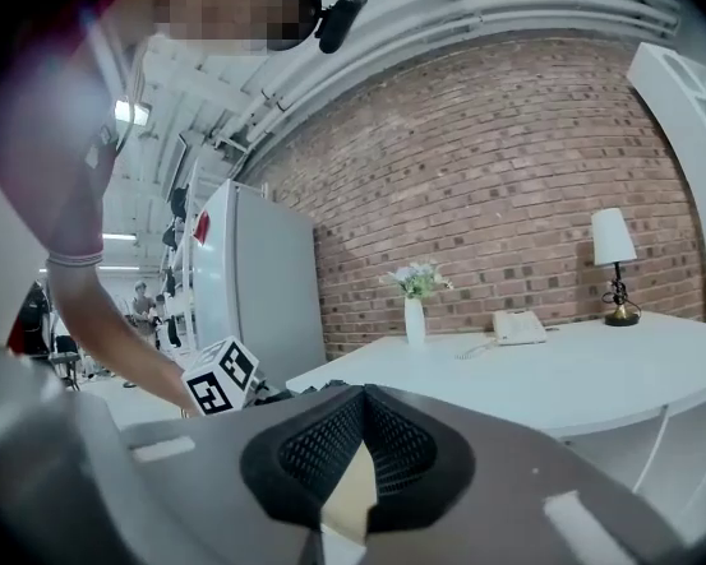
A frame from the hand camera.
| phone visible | yes |
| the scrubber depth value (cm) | not visible |
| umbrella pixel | can't see any umbrella |
